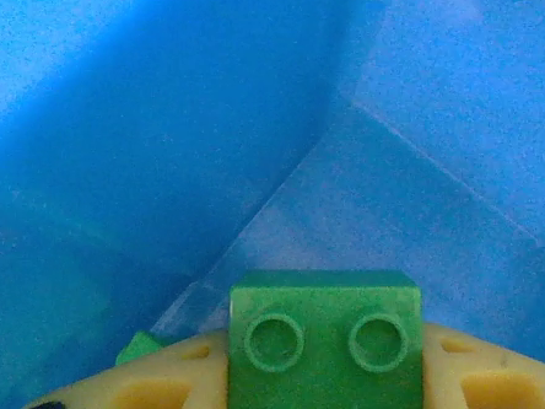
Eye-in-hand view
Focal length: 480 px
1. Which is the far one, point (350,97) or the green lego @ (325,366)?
Point (350,97)
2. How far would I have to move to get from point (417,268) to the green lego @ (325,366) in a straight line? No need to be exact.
~7 cm
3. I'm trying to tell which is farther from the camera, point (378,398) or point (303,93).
Point (303,93)
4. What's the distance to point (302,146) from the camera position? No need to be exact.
~13 cm
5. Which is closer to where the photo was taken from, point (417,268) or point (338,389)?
Point (338,389)
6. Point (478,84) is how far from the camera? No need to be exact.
~10 cm
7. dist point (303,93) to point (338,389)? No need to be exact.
~6 cm
